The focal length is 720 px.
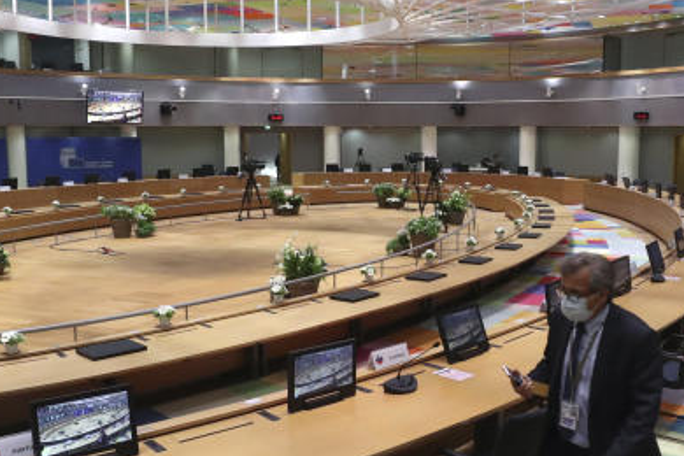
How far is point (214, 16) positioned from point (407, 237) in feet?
49.2

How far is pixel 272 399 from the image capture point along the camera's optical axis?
4.29 meters

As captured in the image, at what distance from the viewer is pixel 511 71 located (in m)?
24.7

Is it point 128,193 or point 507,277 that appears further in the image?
point 128,193

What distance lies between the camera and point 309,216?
64.2 feet

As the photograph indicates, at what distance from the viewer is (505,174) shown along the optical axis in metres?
22.7

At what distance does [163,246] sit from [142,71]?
45.4 ft

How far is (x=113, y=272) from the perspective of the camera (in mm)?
12004

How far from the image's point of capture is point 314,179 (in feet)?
77.7

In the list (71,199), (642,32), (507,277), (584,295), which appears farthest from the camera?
(642,32)

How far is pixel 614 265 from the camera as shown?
296cm

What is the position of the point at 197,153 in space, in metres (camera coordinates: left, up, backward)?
(5.38, 2.80, -27.52)

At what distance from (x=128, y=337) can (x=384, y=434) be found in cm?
326

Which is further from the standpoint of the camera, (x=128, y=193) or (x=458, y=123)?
(x=458, y=123)

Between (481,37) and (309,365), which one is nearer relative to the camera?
(309,365)

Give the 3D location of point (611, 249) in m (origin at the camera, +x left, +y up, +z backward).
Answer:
(-5.03, -0.41, -13.08)

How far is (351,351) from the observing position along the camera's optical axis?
4.34 metres

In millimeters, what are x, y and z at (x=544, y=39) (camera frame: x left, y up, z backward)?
(-7280, 6714, -25328)

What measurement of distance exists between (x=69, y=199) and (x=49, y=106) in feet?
16.1

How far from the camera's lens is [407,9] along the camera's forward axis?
52.8 feet

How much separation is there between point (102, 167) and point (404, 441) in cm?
2190

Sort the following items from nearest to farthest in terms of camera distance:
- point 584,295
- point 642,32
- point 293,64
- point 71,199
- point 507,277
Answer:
point 584,295, point 507,277, point 71,199, point 642,32, point 293,64

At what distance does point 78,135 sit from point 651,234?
17569 millimetres
